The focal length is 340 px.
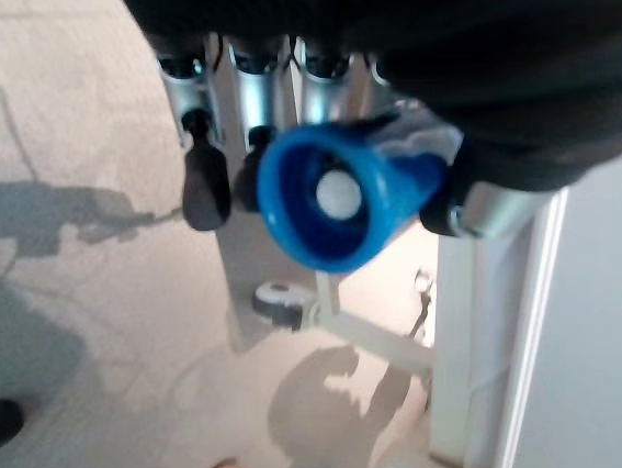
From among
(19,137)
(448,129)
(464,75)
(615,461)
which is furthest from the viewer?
(19,137)

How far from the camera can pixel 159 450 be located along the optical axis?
617 mm

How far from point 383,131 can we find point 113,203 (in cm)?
53.7

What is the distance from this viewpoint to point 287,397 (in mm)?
839

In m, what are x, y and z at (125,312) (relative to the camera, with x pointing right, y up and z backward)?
(-0.304, -0.129, -0.549)

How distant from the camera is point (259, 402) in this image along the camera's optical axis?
77.4 cm

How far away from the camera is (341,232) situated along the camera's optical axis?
0.343 feet

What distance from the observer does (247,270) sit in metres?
0.701

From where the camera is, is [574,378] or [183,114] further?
[574,378]

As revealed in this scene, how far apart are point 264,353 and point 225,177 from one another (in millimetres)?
711

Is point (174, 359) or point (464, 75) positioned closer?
point (464, 75)

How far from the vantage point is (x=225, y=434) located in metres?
0.715

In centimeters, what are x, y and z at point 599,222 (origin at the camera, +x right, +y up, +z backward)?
(16.7, 0.6, -20.5)

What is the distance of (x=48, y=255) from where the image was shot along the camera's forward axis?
47.1 cm

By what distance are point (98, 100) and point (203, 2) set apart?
519mm

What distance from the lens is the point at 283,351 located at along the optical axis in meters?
0.805

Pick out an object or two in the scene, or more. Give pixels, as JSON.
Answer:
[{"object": "bed castor", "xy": [280, 303]}]

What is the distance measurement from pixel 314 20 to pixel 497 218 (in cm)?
6.1
